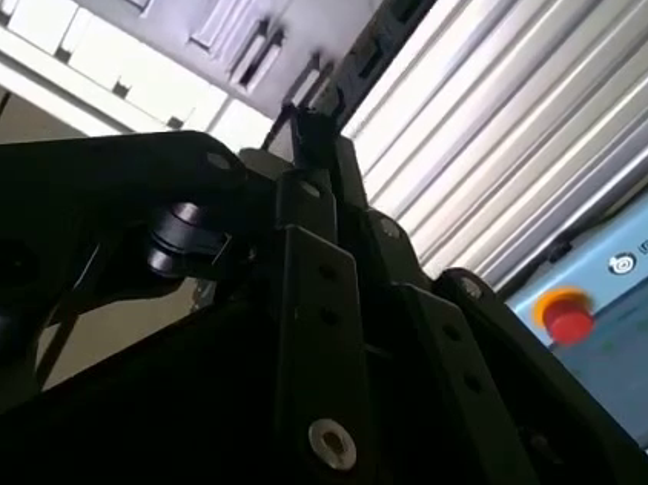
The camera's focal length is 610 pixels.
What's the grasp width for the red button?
2.7 centimetres wide.
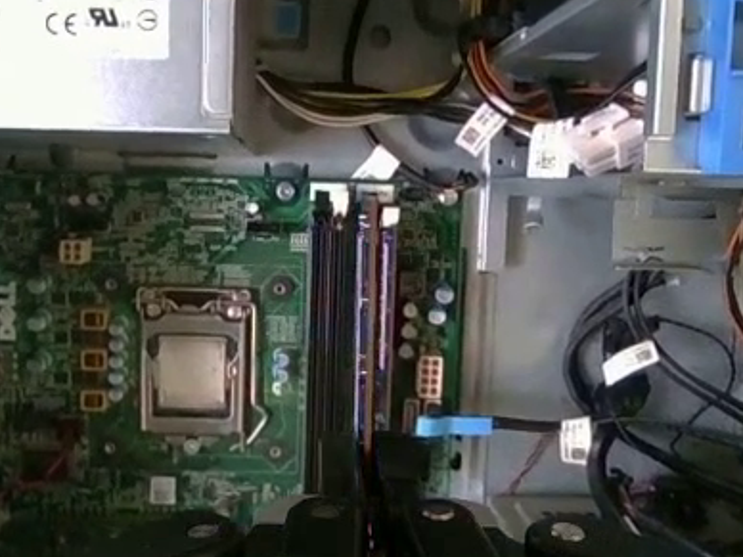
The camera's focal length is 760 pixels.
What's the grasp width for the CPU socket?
5.0 centimetres wide.
